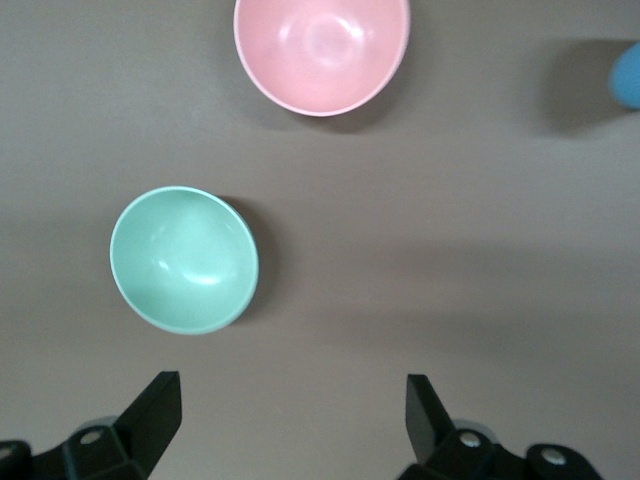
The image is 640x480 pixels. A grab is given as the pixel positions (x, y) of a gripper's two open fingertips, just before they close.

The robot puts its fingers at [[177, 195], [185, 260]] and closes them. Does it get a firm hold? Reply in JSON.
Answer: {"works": false, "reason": "too_narrow"}

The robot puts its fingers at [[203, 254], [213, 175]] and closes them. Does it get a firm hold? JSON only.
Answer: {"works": true}

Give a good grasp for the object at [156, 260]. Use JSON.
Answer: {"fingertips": [[149, 185], [194, 253]]}

